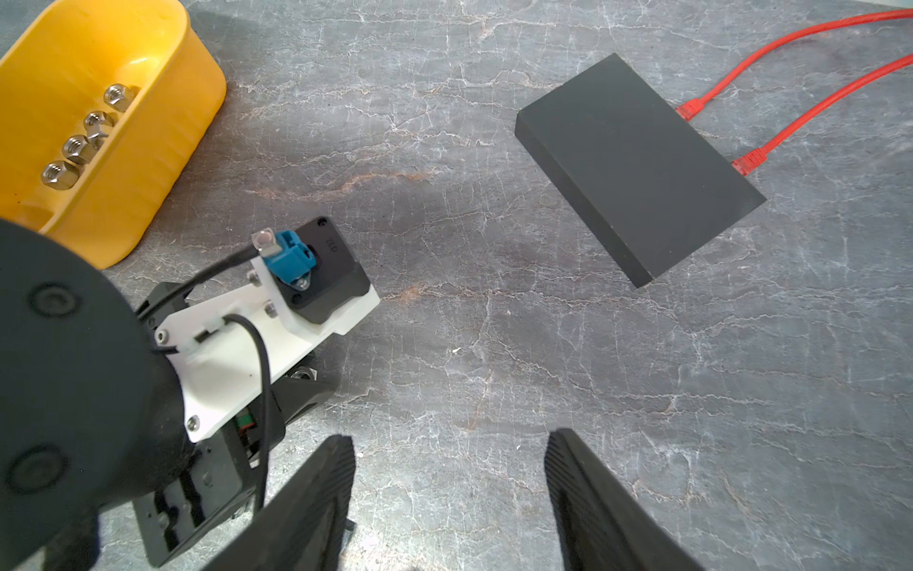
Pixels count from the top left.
<question>How much space is there between your fingertips and the black box located at (651, 187)?</question>
<answer>The black box located at (651, 187) is 23.2 cm away.</answer>
